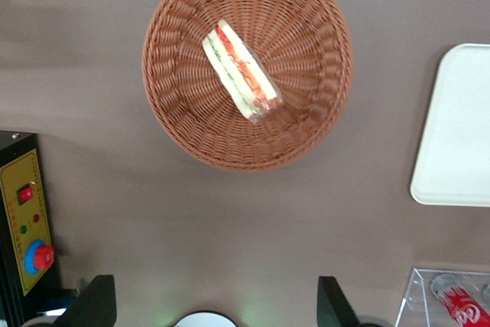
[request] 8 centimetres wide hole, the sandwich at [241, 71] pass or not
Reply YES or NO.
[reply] YES
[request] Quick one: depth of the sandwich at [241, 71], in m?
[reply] 0.437
